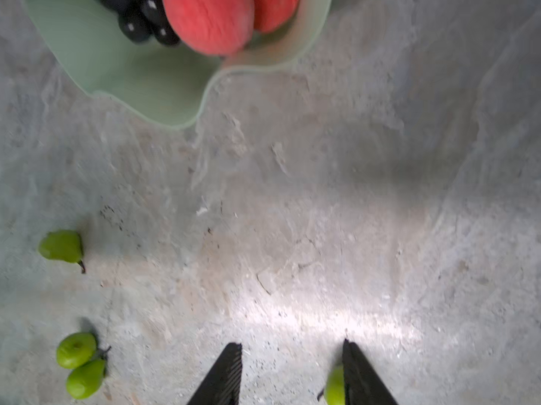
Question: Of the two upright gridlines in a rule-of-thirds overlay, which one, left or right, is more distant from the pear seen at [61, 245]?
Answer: right

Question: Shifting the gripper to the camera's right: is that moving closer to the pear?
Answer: no

